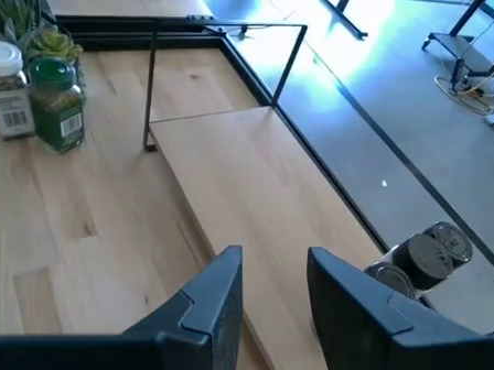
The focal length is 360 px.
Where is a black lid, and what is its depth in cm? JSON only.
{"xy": [421, 258], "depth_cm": 29.8}
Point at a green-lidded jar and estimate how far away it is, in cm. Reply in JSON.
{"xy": [54, 93], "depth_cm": 38.2}
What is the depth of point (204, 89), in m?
0.61
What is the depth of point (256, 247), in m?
0.39
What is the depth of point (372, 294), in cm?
7.2
